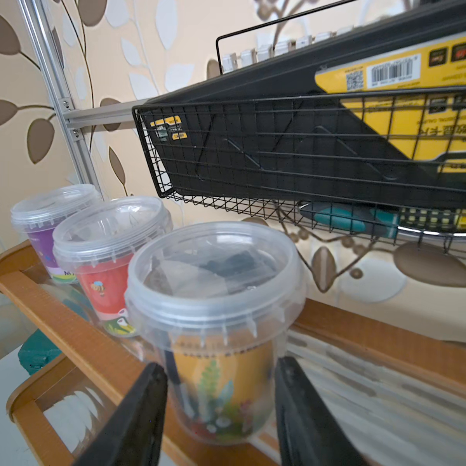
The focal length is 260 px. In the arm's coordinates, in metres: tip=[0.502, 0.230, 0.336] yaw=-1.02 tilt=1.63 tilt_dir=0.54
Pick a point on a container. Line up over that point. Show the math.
Container: at (92, 254)
Where the gripper would land: (228, 432)
Gap right in the image ~ -0.064 m
Gap up in the image ~ 0.053 m
Image right, in the arm's axes = (cos(yaw), sin(yaw)) = (cos(-1.02), sin(-1.02)) = (0.523, -0.852)
Image up, in the arm's axes = (-sin(yaw), cos(yaw)) = (0.852, 0.523)
Move = gap right * image right + gap up * image up = -0.064 * (0.523, -0.852) + 0.053 * (0.852, 0.523) = (0.012, 0.082) m
New position = tip + move = (0.502, 0.230) + (0.012, 0.082) = (0.514, 0.312) m
Length of the move = sqrt(0.012**2 + 0.082**2) = 0.083 m
Lined up before moving (within 0.02 m)? 0.083 >= 0.02, so no
